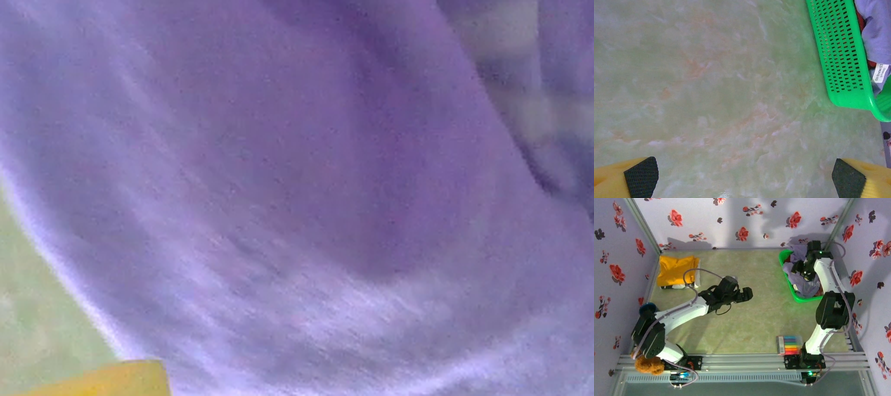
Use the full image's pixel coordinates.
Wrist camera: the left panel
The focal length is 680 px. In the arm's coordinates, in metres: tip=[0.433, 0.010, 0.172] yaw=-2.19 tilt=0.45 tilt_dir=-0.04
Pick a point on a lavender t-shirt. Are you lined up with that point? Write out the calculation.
Lavender t-shirt: at (342, 156)
Going straight down, the gripper lands at: (424, 328)
Error right in the picture: about -0.013 m
Error up in the picture: about 0.029 m
Picture right, in the arm's axes = (cos(yaw), sin(yaw)) = (cos(-2.19), sin(-2.19)) = (-0.580, -0.814)
Picture up, in the arm's axes = (-sin(yaw), cos(yaw)) = (0.814, -0.580)
Move = error right * picture right + error up * picture up = -0.013 * (-0.580, -0.814) + 0.029 * (0.814, -0.580) = (0.031, -0.006) m
New position = tip + move = (0.433, 0.010) + (0.031, -0.006) = (0.464, 0.004) m
Distance to move = sqrt(0.031^2 + (-0.006)^2) = 0.032 m
Lined up (within 0.02 m)? 0.032 >= 0.02, so no
